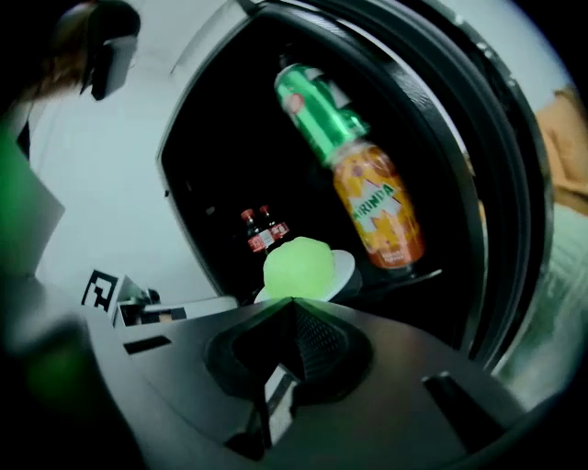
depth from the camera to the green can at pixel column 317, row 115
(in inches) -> 4.4 inches
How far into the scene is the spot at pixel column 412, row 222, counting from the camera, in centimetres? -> 10.7 centimetres
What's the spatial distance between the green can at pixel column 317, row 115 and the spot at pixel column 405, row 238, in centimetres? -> 14.7 centimetres
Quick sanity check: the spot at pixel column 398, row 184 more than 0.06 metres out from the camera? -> yes
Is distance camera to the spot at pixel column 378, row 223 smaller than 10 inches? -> yes
